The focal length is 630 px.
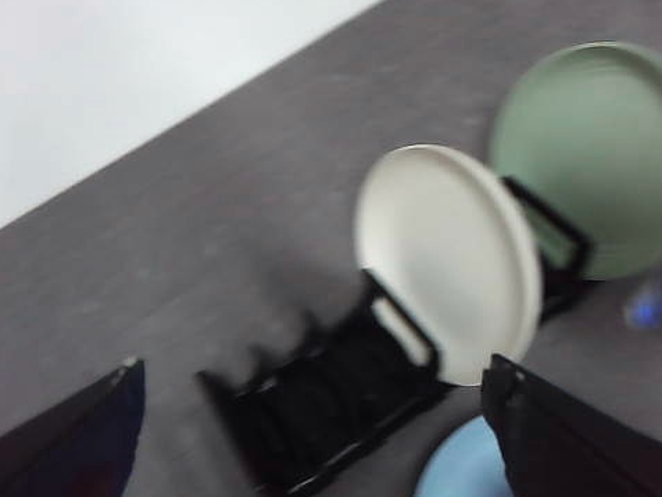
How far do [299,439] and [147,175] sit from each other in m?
0.424

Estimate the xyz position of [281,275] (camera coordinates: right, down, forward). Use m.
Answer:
(-0.053, 0.029, 0.670)

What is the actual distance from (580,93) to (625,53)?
49mm

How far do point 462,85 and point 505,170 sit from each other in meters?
0.194

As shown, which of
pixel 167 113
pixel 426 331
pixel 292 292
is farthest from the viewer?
pixel 167 113

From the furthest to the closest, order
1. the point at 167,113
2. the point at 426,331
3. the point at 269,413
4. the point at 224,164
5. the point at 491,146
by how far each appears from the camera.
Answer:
1. the point at 167,113
2. the point at 224,164
3. the point at 491,146
4. the point at 269,413
5. the point at 426,331

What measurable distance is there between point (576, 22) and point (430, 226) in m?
0.422

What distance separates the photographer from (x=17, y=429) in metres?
0.098

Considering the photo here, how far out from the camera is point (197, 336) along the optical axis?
645 mm

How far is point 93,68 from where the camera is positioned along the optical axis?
2.439 ft

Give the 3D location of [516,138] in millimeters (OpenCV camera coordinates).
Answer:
(177, -105, 608)

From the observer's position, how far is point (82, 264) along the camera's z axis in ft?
2.411

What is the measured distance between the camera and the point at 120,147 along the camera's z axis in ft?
2.724

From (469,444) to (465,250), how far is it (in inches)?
6.17

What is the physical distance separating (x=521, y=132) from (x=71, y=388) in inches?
20.22

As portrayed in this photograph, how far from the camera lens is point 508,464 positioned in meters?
0.122

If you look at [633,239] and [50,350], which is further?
[50,350]

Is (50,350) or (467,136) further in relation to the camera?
(467,136)

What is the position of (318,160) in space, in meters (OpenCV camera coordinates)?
(-0.015, -0.106, 0.755)

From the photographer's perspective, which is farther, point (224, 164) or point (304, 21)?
point (304, 21)

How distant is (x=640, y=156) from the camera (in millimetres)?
535

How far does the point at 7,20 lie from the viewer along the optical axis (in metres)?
0.658

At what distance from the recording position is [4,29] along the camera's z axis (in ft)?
2.174
